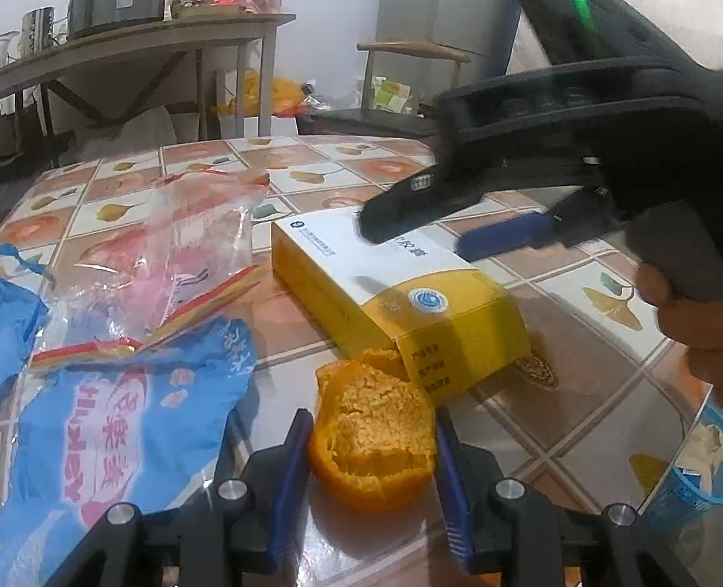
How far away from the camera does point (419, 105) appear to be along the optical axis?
1561 mm

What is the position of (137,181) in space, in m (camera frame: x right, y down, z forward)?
(-0.251, -0.131, 0.365)

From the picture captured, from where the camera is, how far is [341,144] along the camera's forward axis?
20.78 inches

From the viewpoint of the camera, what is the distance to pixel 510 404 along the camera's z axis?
0.151 metres

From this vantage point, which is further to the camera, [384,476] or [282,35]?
[282,35]

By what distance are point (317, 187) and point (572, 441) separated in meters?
0.304

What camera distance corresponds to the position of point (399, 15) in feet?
5.691

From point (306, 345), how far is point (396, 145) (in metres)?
0.454

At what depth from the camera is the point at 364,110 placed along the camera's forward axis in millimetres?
1380

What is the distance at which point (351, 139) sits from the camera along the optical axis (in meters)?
0.567

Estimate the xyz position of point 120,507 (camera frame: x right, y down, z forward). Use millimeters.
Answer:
(-55, 46, 62)

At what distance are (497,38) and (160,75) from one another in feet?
5.680

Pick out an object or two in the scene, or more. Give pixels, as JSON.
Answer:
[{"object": "clear pink-tinted bag", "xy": [199, 253]}]

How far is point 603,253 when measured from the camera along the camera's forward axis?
297mm

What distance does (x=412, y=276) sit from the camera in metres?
0.165

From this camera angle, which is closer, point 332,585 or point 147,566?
point 147,566

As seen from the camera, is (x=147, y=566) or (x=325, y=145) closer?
(x=147, y=566)

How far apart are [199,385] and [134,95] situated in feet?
6.096
